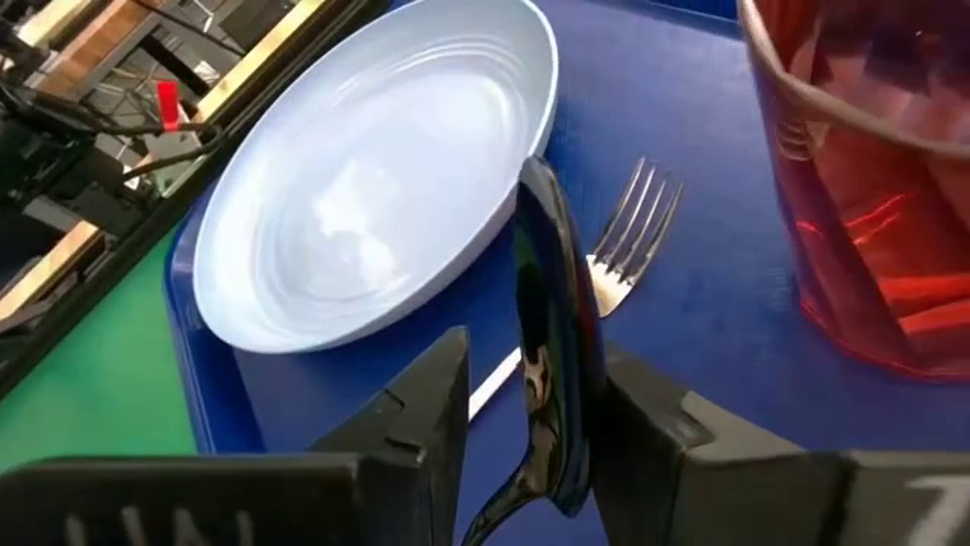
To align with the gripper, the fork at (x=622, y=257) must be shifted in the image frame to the left.
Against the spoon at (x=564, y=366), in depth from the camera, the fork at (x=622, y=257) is farther.
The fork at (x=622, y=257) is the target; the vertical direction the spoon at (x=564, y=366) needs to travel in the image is up.
